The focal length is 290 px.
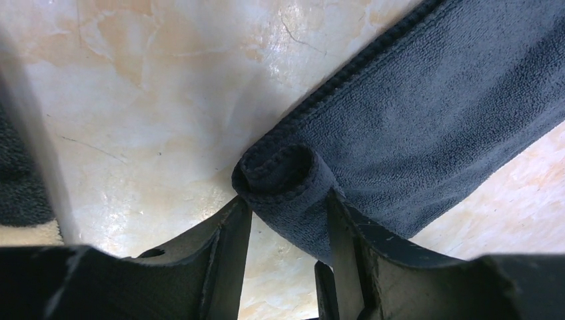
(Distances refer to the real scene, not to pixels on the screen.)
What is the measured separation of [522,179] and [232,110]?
26.9 centimetres

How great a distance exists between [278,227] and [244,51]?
0.085 meters

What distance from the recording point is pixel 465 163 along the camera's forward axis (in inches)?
6.70

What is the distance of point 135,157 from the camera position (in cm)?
11.7

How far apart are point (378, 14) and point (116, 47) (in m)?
0.098

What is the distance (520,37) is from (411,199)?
0.327 feet

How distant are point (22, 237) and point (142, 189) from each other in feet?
0.142

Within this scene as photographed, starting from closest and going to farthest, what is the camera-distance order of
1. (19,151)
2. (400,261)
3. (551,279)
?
(551,279)
(400,261)
(19,151)

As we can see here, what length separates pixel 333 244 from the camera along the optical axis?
124mm

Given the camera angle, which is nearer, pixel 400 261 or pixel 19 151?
pixel 400 261

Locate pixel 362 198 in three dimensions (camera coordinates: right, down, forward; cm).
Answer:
(4.4, 2.2, 16.7)

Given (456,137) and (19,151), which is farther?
(456,137)

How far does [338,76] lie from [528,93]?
0.368ft

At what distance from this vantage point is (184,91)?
10.8cm

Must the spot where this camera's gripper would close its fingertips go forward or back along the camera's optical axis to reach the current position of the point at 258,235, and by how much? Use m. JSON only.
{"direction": "forward", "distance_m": 0.024}

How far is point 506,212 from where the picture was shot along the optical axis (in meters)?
0.284

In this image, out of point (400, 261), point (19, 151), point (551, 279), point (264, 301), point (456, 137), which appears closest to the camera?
point (551, 279)

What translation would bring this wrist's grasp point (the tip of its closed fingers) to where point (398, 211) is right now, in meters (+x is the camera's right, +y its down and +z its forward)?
(0.071, 0.013, 0.035)

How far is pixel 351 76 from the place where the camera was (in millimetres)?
126

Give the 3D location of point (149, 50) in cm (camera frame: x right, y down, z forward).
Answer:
(-4.6, -3.7, 9.6)

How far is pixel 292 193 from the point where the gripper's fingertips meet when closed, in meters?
0.016

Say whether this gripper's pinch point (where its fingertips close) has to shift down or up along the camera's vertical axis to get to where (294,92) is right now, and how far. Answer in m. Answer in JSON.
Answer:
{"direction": "up", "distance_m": 0.049}

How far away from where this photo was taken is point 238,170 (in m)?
0.137

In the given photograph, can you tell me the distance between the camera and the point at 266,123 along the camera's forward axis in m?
0.129

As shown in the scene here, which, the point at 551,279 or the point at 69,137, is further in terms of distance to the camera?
the point at 69,137

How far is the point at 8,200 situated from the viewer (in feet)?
0.313

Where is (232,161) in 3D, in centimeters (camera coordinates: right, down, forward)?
(-2.5, 0.0, 13.5)
